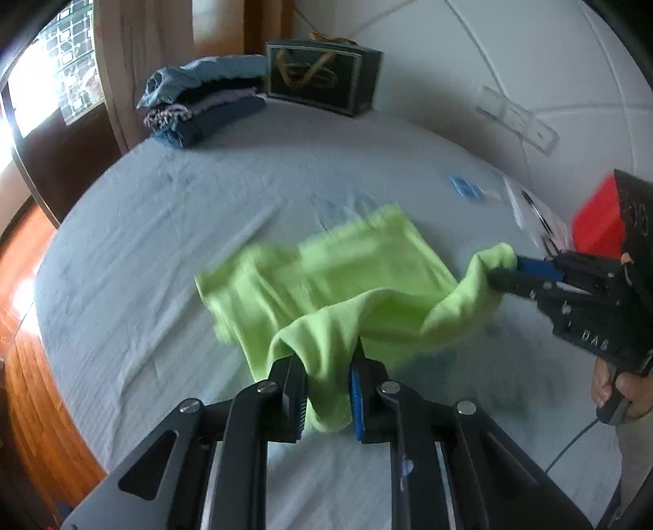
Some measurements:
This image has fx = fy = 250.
Work out how far pixel <245, 161> is from the camera's viewpoint. Answer in meters. Use a full sentence.
=> The distance between the lens and pixel <245, 161> is 0.240 m.
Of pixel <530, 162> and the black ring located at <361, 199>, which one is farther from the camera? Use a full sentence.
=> No black ring in view, so I can't say.
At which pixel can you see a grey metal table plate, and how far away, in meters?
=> I'd need a view that shows the grey metal table plate, and this one doesn't.
Measure how far pixel <278, 418> and the green shirt located at <367, 277> are from each other. Answer in meters. Use a full sentence.
=> The actual distance between pixel <278, 418> and the green shirt located at <367, 277> is close to 0.129 m.
Pixel <450, 437> is how far from the camera (meters)? Use a full sentence.
=> The camera is separated from pixel <450, 437> by 0.057 m.
Where in the image do you see any garment, and how far from the camera (in meters)?
=> <347, 269>, 0.181 m
